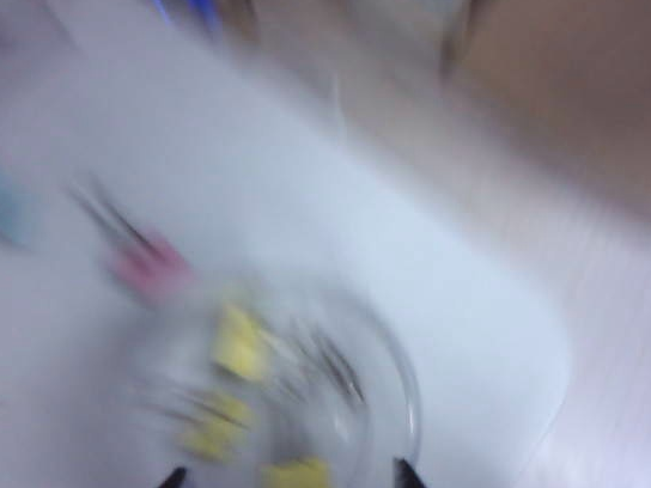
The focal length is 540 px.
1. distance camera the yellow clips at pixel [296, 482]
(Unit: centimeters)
23.4
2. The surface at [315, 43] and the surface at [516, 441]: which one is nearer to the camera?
surface at [516, 441]
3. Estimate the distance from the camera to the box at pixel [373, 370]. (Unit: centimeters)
26.2
